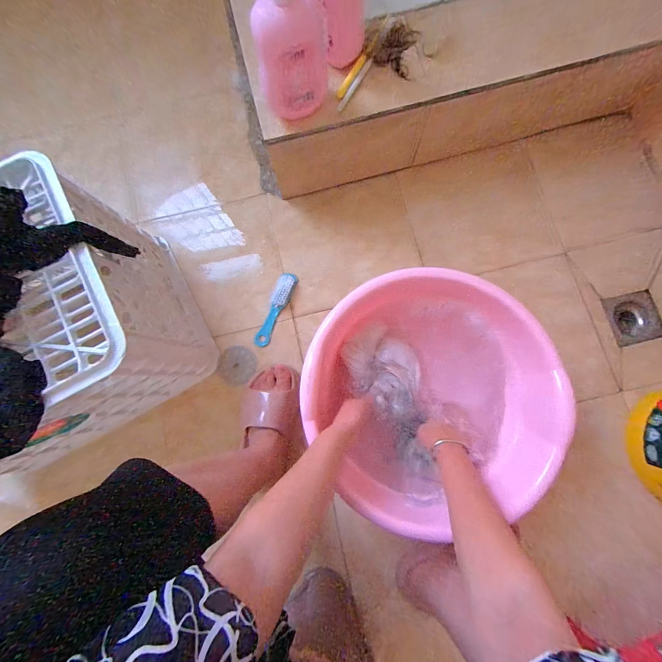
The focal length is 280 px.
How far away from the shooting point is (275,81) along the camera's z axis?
42.5 centimetres

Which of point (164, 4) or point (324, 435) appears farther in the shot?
point (164, 4)

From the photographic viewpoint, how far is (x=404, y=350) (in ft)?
1.681

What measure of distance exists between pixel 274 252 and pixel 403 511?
0.537 m

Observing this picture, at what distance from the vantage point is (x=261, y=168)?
65.0cm

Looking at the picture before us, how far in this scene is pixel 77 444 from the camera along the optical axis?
0.559 m

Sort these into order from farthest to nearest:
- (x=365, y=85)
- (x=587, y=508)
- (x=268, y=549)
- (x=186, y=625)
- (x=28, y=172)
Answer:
(x=587, y=508) → (x=365, y=85) → (x=28, y=172) → (x=268, y=549) → (x=186, y=625)

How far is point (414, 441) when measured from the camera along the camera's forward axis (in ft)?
1.625

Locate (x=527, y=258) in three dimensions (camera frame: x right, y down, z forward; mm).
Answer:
(424, -157, 608)

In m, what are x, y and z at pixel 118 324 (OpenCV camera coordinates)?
(-0.255, -0.008, 0.338)

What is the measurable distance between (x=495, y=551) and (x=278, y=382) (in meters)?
0.392

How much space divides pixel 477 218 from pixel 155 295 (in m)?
0.673

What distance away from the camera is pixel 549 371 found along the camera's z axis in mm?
431

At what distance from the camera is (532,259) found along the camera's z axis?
607 mm

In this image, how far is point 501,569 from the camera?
28.8 cm

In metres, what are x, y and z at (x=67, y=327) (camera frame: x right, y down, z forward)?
(-0.320, -0.004, 0.341)

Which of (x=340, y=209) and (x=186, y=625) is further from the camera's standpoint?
(x=340, y=209)

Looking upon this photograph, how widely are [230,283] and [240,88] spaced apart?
0.451 metres

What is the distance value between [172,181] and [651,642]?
127.2 cm

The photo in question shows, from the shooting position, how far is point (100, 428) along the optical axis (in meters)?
0.557

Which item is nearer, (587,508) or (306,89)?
(306,89)

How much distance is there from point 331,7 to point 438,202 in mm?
370

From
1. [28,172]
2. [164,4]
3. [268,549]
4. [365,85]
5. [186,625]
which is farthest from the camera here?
[164,4]
